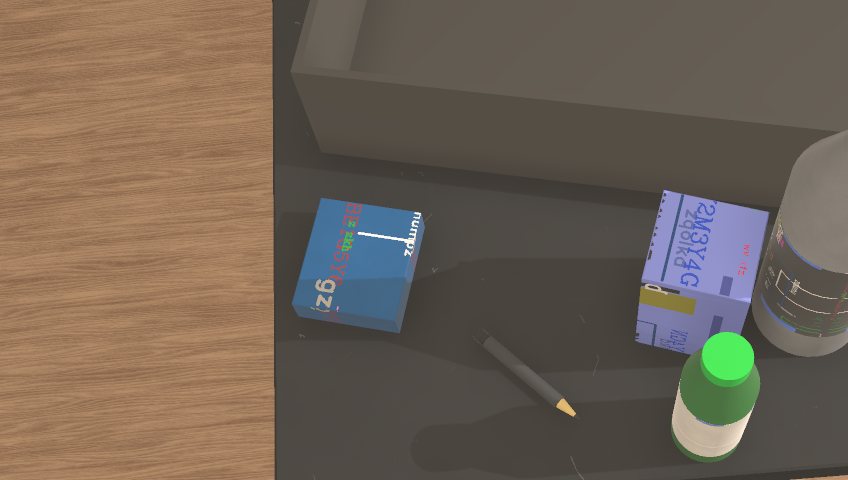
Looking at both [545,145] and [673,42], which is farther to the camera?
[673,42]

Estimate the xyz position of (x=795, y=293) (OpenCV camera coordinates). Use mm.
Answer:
(238, 34, 819)

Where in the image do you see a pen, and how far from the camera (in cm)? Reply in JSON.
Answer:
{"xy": [523, 372], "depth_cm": 91.1}

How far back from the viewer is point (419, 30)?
1050 millimetres

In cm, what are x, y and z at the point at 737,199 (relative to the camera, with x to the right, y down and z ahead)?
(23.4, -3.0, 95.3)

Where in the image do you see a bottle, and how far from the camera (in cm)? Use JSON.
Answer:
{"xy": [715, 398], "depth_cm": 77.2}

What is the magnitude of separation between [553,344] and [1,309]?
1158 mm

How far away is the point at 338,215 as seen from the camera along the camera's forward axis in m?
0.960

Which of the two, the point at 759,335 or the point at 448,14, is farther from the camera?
the point at 448,14

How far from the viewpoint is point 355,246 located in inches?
37.32

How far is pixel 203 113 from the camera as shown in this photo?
76.61 inches

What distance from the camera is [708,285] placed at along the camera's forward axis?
31.76 inches

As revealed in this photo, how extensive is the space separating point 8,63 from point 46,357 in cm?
51.4

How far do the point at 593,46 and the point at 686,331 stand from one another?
0.269 metres

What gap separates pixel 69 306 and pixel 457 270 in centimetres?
102.8

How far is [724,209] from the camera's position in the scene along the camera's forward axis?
32.56 inches

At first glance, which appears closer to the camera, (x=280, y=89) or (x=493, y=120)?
(x=493, y=120)

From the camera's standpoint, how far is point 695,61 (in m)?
1.008

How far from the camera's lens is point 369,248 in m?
0.946
